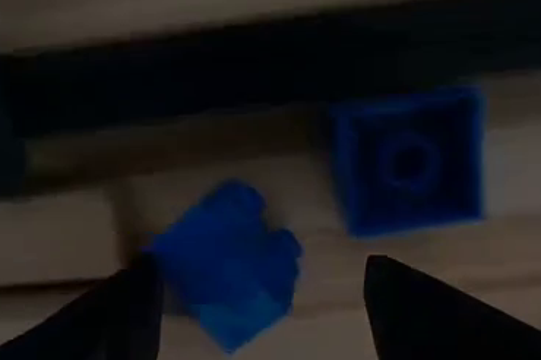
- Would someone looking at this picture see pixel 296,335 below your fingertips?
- Yes.
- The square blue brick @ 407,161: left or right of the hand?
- Right.
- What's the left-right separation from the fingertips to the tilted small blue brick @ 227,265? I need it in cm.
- Left: 1.0cm.
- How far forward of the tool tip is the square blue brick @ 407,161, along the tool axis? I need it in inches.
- Approximately 0.4in.
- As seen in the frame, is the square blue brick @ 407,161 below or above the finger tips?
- Above.
